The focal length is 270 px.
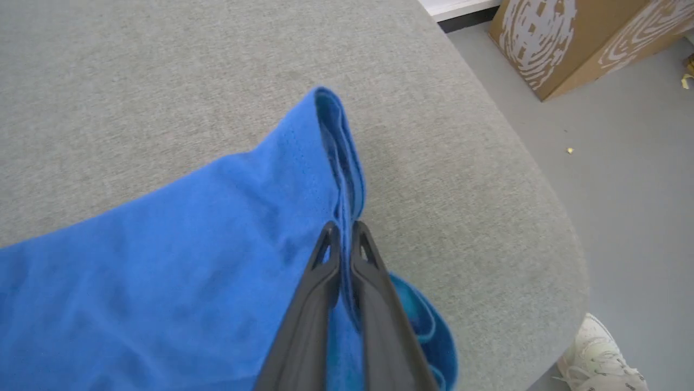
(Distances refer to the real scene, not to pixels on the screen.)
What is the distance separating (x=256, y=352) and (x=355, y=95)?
6.57 inches

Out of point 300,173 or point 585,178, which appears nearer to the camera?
point 300,173

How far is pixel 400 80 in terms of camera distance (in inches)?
7.84

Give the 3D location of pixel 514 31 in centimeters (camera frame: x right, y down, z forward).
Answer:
(39.7, -38.2, 60.9)

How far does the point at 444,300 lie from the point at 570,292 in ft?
0.28

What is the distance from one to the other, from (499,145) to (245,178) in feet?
0.57

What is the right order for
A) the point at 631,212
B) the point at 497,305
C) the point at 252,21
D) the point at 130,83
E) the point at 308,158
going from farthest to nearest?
the point at 631,212, the point at 252,21, the point at 130,83, the point at 497,305, the point at 308,158

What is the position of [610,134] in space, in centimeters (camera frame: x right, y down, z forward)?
(61.9, -13.9, 59.6)

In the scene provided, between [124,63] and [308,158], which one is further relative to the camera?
[124,63]

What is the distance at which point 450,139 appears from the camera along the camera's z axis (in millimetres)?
186

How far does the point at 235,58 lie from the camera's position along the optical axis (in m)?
0.19

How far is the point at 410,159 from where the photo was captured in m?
0.18

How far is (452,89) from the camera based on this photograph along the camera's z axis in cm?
20.3

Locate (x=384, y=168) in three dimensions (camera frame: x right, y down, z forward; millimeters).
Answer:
(25, -17, 173)

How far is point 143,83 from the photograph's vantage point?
0.591 feet

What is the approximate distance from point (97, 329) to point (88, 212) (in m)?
0.07

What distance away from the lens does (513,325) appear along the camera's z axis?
15.5 centimetres

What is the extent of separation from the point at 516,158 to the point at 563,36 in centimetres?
53.7

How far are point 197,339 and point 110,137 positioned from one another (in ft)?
0.45

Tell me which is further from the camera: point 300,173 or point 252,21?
point 252,21

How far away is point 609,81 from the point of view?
0.64 meters

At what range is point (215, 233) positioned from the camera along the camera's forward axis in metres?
0.14

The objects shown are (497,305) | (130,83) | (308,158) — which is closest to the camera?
(308,158)
